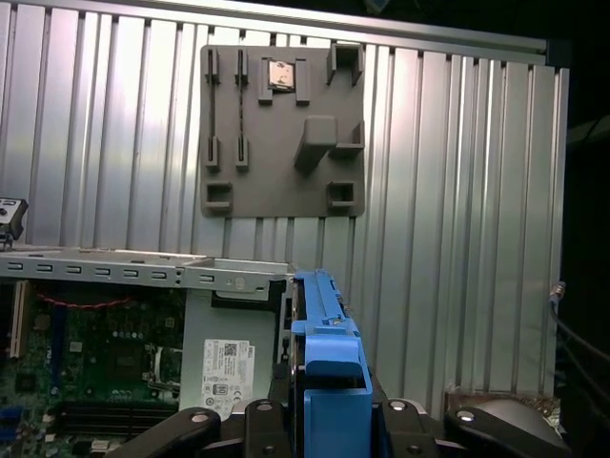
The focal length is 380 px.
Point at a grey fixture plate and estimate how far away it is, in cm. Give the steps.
Pixel: (283, 129)
Edge pixels: (282, 47), (282, 217)
Span in pixels = 217 - 47 = 170 px
Actual span ≈ 21.7 cm
Distance from the camera = focal length · actual span / span in pixels = 380 · 21.7 / 170 = 48.5 cm
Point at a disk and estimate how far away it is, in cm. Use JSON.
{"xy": [329, 383], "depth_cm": 11.7}
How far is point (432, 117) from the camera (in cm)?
50.7
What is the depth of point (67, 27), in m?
0.465
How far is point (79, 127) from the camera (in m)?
0.465
